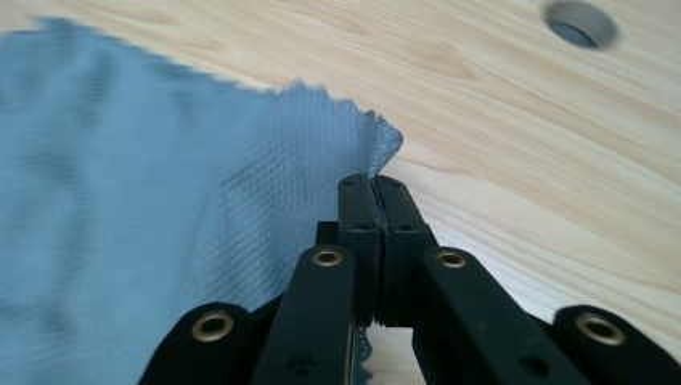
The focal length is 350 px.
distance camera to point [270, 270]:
5 inches
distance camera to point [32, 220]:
6 inches
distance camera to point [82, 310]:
5 inches
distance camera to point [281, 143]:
6 inches
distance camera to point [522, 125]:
7 inches
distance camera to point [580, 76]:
8 inches
